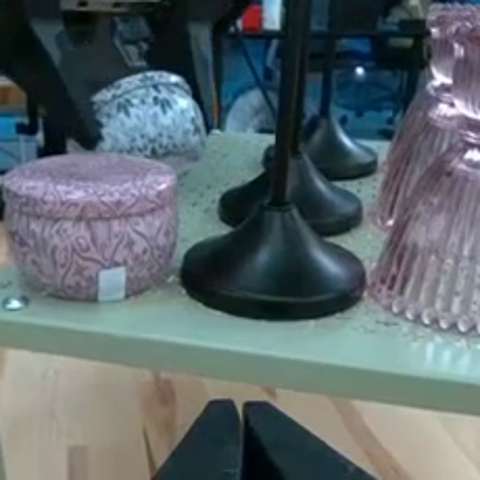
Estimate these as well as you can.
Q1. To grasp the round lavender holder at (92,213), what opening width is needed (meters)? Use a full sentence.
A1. The round lavender holder at (92,213) is roughly 0.058 m across.

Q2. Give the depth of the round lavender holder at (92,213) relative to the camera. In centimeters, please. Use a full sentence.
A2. The distance between the lens and the round lavender holder at (92,213) is 22.0 cm.

